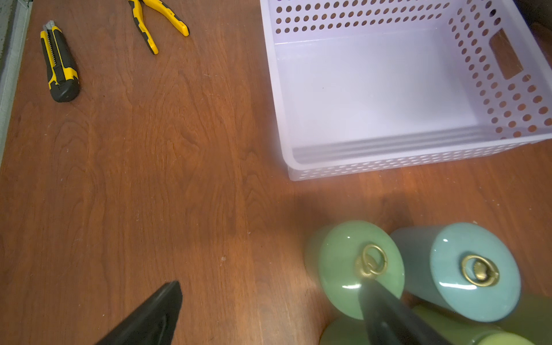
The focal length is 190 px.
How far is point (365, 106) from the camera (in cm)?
30.9
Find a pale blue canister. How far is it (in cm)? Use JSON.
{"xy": [461, 266], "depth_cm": 16.9}
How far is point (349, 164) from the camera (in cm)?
21.5
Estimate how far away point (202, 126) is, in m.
0.300
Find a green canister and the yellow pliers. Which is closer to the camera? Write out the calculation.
Green canister: pixel (351, 252), depth ~ 17.1 cm
Yellow pliers: pixel (181, 25), depth ~ 33.1 cm
Comparison: 17.1 < 33.1
Answer: green canister
